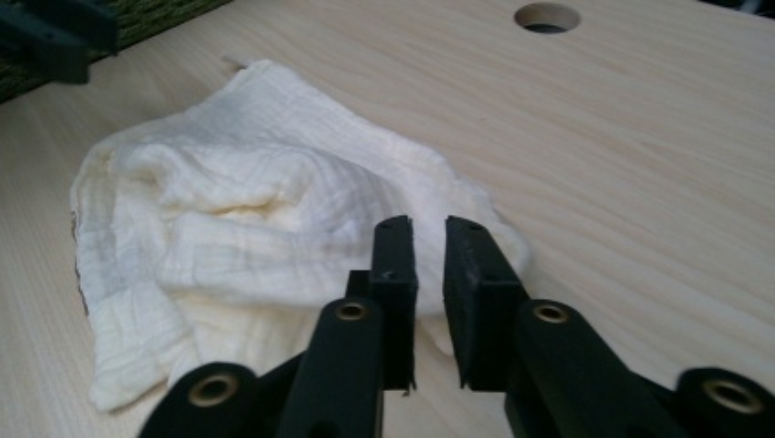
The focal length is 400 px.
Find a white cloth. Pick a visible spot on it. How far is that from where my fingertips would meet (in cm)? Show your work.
Where the fingertips would meet: pixel (418, 242), depth ≈ 11.2 cm
White cloth: pixel (233, 198), depth ≈ 18.1 cm
Forward = object depth - fingertip depth = 18.1 - 11.2 = 6.9 cm
Right of the fingertips ≈ -7.9 cm
Down from the fingertips ≈ -1.6 cm
Straight-line distance = √(forward² + right² + down²) = √(6.9² + (-7.9)² + (-1.6)²) = 10.6 cm
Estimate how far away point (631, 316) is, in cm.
16.3
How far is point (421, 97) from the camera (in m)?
0.262
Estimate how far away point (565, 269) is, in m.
0.178
